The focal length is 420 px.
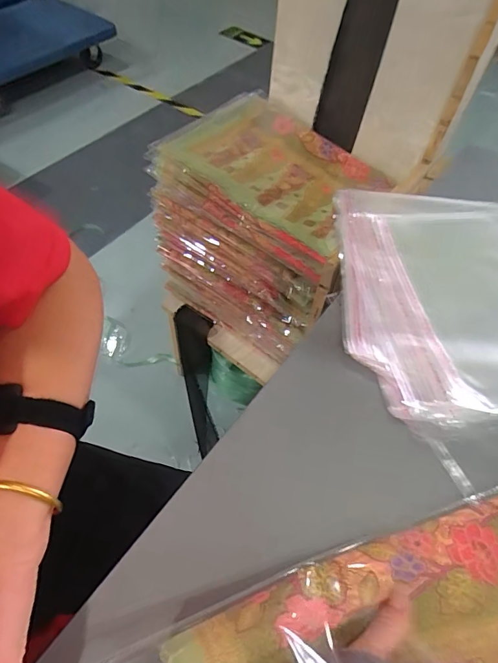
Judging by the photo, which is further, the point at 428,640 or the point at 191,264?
the point at 191,264

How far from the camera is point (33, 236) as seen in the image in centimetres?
30.8

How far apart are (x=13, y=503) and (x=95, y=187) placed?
5.032 ft

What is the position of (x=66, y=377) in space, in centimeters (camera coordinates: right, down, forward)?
(-13.9, 3.5, 32.3)

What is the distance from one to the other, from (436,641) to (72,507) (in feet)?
1.242

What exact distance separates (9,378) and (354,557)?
0.959 feet

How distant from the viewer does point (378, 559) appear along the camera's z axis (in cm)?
32.1

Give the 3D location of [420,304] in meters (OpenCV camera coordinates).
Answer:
(0.190, -0.030, 0.470)

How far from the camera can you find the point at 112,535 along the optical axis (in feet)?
1.556

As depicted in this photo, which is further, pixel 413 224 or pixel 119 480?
pixel 413 224

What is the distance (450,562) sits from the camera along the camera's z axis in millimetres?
326

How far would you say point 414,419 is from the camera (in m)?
0.396

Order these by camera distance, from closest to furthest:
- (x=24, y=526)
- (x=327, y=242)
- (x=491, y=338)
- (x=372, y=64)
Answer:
(x=24, y=526)
(x=491, y=338)
(x=327, y=242)
(x=372, y=64)

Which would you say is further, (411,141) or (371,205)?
(411,141)

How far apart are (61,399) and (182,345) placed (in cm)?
61.8

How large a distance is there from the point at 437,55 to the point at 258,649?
2.221 ft

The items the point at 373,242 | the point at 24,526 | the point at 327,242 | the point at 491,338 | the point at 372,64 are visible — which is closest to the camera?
the point at 24,526

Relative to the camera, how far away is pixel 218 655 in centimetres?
26.1

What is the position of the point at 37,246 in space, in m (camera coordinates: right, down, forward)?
(-0.155, -0.062, 0.310)

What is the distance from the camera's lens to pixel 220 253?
0.717m

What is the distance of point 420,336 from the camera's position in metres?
0.448

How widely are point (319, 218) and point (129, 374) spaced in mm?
724

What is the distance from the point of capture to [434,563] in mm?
325
